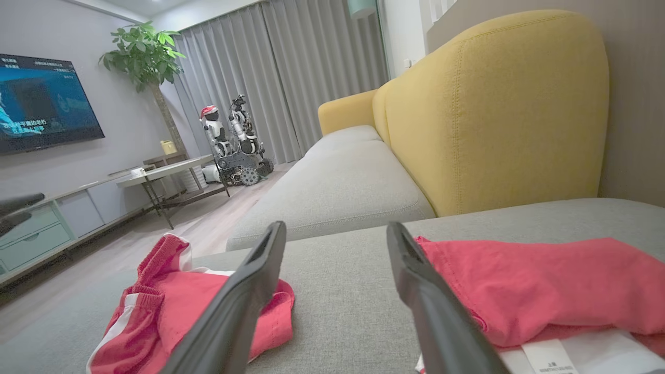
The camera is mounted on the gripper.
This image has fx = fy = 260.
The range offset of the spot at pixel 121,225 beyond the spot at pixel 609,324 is 2.38 m.
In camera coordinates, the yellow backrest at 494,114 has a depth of 0.47 m.
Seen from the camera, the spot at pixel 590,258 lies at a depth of 0.22 m.
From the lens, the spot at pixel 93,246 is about 2.14 m away.
